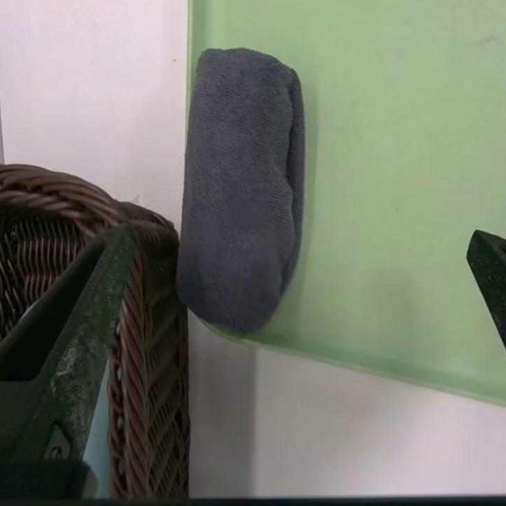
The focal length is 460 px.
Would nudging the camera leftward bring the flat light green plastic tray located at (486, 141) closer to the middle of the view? no
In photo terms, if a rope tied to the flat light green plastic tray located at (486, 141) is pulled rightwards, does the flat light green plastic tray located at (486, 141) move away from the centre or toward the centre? away from the centre
